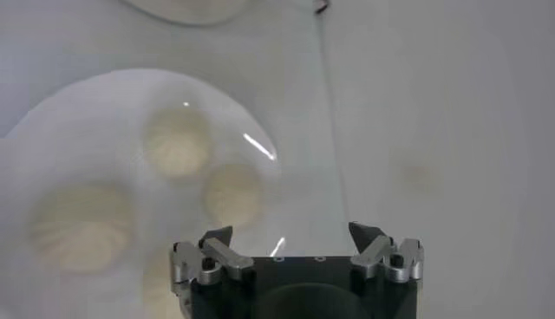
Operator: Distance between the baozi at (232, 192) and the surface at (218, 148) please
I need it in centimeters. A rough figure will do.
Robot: roughly 6 cm
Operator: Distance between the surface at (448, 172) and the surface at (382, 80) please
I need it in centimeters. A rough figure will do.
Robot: roughly 18 cm
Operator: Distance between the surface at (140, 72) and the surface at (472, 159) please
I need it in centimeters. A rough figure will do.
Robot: roughly 43 cm
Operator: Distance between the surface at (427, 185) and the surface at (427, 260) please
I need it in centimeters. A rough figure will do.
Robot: roughly 11 cm
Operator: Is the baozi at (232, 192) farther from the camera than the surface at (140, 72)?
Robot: yes
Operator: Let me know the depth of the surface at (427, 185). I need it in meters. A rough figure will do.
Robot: Depth: 0.42 m.
